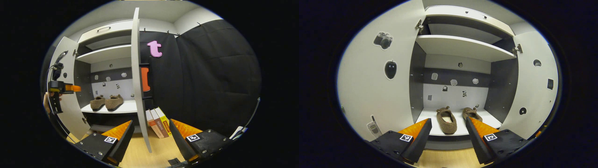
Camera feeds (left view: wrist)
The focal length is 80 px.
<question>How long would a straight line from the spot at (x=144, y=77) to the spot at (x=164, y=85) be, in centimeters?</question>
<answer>27.4 centimeters</answer>
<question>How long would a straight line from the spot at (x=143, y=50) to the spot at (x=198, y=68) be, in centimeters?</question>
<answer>75.4 centimeters</answer>
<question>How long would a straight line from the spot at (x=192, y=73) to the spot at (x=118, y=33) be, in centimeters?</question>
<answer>96.1 centimeters</answer>
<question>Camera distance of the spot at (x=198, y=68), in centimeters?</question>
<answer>75.2 centimeters</answer>
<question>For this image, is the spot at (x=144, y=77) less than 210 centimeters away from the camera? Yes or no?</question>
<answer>Yes</answer>
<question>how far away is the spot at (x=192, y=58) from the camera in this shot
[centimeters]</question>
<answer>81.6 centimeters</answer>
